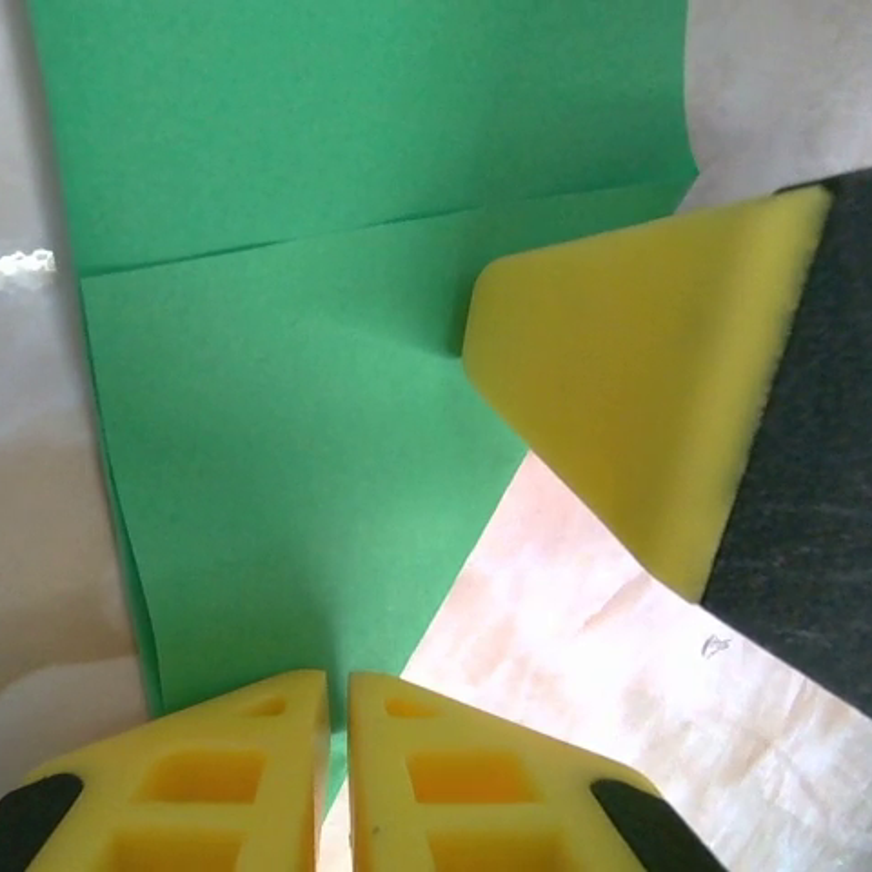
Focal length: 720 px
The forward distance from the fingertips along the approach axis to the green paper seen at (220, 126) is 0.5 cm.
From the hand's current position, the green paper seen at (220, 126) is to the left.
